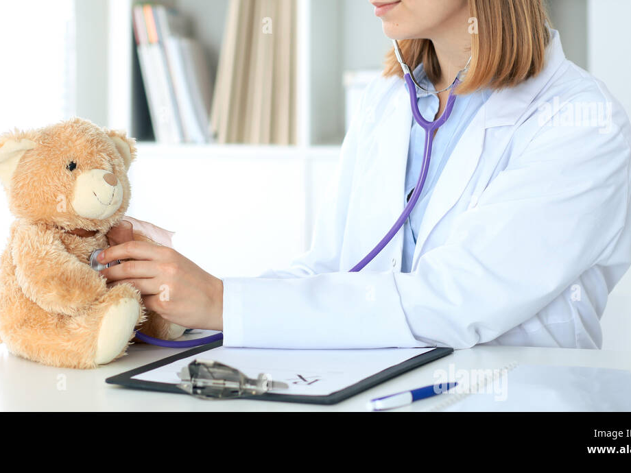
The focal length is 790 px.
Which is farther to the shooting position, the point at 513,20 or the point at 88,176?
the point at 513,20

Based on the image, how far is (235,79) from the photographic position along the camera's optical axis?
2.36 m

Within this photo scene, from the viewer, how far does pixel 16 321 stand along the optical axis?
33.2 inches

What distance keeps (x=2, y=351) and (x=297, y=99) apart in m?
1.56

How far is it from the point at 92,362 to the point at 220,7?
1.97 m

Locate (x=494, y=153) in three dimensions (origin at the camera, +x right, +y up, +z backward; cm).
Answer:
(26, 12, -115)

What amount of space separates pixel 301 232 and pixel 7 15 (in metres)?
0.99

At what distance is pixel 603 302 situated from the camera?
1191mm

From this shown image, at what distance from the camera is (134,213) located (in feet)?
7.85

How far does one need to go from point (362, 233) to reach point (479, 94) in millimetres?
293

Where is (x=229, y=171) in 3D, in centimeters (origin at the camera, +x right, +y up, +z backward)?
(-26, 19, -234)

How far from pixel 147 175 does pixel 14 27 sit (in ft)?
1.92

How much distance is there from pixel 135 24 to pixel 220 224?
67cm

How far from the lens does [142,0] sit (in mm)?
2429

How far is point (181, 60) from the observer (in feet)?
7.66

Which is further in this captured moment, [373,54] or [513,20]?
[373,54]

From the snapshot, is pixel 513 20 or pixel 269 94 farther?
pixel 269 94

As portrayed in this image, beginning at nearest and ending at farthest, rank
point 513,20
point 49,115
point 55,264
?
point 55,264, point 513,20, point 49,115

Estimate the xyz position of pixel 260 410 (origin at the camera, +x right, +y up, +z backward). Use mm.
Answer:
(-49, -155, -702)

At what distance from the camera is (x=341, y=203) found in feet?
4.74

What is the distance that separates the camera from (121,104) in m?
2.42

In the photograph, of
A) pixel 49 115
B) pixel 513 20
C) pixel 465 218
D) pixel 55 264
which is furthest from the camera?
pixel 49 115

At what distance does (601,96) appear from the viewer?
1.13m
